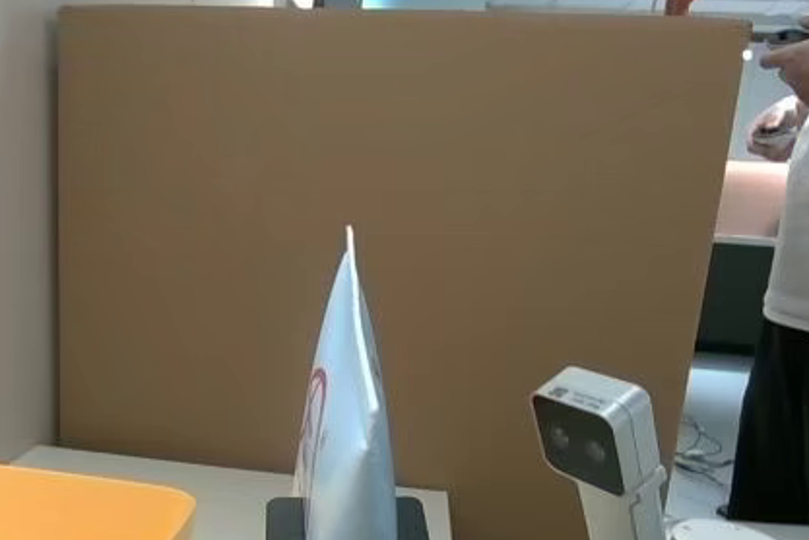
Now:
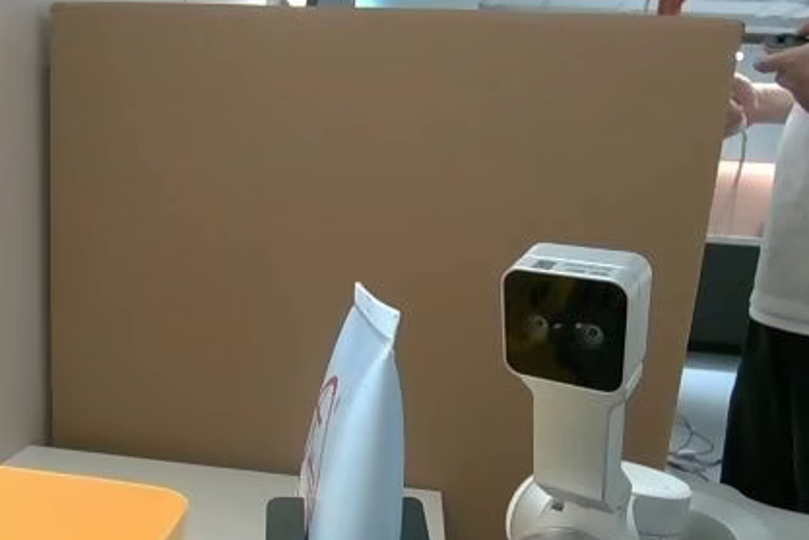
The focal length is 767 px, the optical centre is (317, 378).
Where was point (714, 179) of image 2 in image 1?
[722, 179]
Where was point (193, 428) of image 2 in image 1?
[199, 428]
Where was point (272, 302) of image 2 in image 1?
[279, 302]
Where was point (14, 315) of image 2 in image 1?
[22, 316]
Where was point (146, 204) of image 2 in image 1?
[153, 206]
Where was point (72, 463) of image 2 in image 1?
[80, 463]
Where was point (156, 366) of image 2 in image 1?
[163, 366]
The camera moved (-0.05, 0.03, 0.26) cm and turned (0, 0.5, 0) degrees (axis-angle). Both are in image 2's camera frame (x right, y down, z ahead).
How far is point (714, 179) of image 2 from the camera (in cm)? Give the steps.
In image 1: (722, 179)
Lens distortion: small
With the camera's turn undone = (722, 179) rotated by (0, -0.5, 0) degrees = (713, 180)
Shift in x = 713 - 714 = -1 px, too small to triangulate
Estimated depth ~ 73.1 cm
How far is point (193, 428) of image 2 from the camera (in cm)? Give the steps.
In image 1: (199, 428)
Lens distortion: small
With the camera's turn undone = (199, 428) rotated by (0, -0.5, 0) degrees = (192, 428)
Shift in x = 192 - 193 = -1 px, too small to triangulate
Estimated depth ~ 90.5 cm
